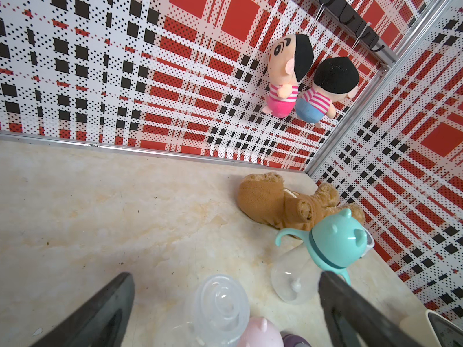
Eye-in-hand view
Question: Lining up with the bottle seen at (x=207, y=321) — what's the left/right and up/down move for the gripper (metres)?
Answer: left by 0.014 meters, down by 0.082 meters

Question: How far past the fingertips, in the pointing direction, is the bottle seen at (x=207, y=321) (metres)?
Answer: roughly 0.026 meters

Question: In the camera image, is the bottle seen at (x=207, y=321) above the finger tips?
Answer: no

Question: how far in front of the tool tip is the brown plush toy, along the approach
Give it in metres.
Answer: roughly 0.295 meters

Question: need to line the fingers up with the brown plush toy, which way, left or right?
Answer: right

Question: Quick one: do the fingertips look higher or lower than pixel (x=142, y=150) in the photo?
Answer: lower

